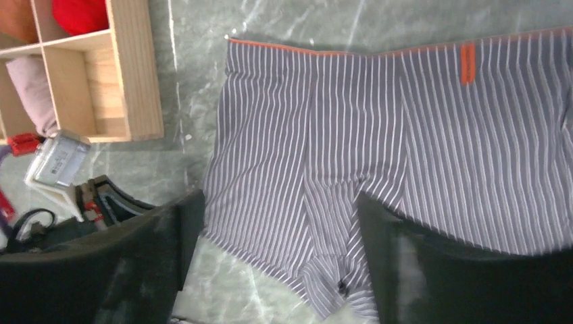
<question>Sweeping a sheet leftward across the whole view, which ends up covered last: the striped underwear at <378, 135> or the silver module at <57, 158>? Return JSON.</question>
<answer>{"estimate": "the silver module"}</answer>
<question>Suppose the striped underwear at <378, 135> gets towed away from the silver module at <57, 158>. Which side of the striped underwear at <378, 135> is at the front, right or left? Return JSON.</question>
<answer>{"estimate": "right"}</answer>
